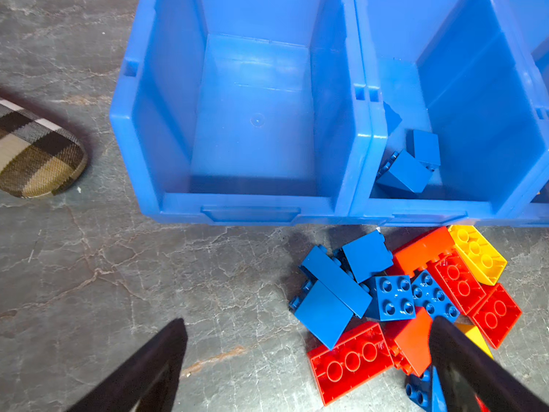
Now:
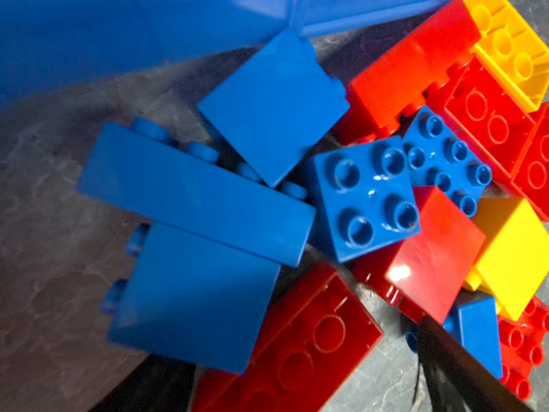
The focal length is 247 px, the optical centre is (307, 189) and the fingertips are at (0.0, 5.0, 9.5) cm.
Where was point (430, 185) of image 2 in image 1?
[423, 307]
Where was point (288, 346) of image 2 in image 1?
[350, 348]
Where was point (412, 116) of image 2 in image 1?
[419, 272]
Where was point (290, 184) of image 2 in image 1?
[364, 285]
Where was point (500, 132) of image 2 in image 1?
[465, 290]
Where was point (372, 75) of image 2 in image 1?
[403, 252]
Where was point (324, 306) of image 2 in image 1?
[369, 338]
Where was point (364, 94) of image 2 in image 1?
[399, 258]
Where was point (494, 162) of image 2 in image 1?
[460, 304]
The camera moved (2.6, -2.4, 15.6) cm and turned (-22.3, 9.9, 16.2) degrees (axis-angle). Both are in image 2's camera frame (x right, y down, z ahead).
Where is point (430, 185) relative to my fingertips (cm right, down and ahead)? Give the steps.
Match in image 1: (423, 307)
Lens distortion: small
With the camera's turn undone = (423, 307) rotated by (22.3, -9.9, -16.2) degrees = (380, 175)
Disparity in x = 380 − 430 = -50 px
Pixels from centre = 380 − 307 = 73 px
Depth = (focal length × move right − pixels from centre × move ahead) / disparity = (247 × 2.6 − 73 × 15.6) / (-50) = (642.2 − 1138.8) / (-50) = -496.6 / (-50) = 9.9 cm
Right of the camera = (x − centre x) × depth / focal length = (430 − 307) × 9.9 / 247 = 4.9 cm
Down from the camera = (y − centre y) × depth / focal length = (185 − 189) × 9.9 / 247 = -0.2 cm
From the fingertips = (right, down, depth) − fingertips = (4.9, -0.2, 9.9) − (0.0, 5.0, 9.5) = (4.9, -5.2, 0.4) cm
Would closing now pinch that exact spot? no
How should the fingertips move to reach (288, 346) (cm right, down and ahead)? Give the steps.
Match in image 1: (350, 348)
Lens distortion: small, but non-square pixels can throw off triangulation
Estimated depth ≈ 8.8 cm
Right of the camera ≈ -0.7 cm
Down from the camera ≈ 5.3 cm
From the fingertips = (right, down, depth) − fingertips = (-0.7, 5.3, 8.8) − (0.0, 5.0, 9.5) = (-0.7, 0.3, -0.7) cm
Would closing now pinch that exact spot? yes
